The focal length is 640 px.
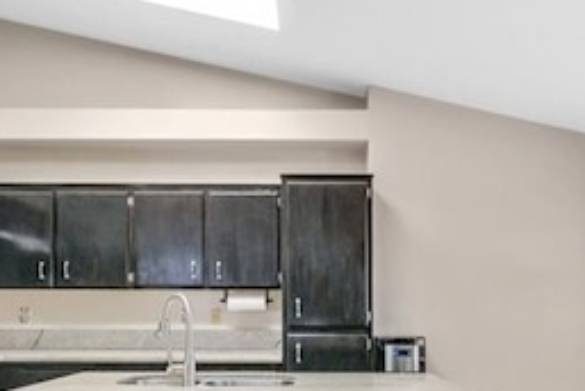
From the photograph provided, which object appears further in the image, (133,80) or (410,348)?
(133,80)

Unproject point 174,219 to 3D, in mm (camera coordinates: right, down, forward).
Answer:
(-877, 206, 4883)

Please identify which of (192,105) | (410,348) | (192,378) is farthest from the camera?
(192,105)

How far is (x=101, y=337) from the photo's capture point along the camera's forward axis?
5.00 metres

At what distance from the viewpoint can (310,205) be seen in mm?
4571

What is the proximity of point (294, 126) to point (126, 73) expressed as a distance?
4.50ft

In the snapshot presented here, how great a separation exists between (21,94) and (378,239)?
2.92 m

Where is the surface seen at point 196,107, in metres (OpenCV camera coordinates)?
(-0.72, -0.63, 5.13)

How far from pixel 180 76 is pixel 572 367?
3.68m

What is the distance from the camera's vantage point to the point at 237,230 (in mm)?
4846

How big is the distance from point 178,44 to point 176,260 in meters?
1.54

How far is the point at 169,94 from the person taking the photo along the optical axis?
16.9 ft

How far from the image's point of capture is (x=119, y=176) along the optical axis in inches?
206

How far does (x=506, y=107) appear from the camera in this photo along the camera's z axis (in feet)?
15.5

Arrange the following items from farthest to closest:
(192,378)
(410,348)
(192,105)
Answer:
(192,105), (410,348), (192,378)

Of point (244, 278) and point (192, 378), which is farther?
point (244, 278)

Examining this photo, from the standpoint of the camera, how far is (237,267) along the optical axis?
4.79 meters

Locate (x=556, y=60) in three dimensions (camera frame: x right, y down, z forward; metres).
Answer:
(1.51, -0.74, 3.82)

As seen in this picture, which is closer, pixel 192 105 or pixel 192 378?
pixel 192 378

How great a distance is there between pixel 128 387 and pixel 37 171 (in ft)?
10.5

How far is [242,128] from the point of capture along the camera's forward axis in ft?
16.0

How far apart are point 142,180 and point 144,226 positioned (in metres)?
0.46

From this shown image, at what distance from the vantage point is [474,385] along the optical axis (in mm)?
4585
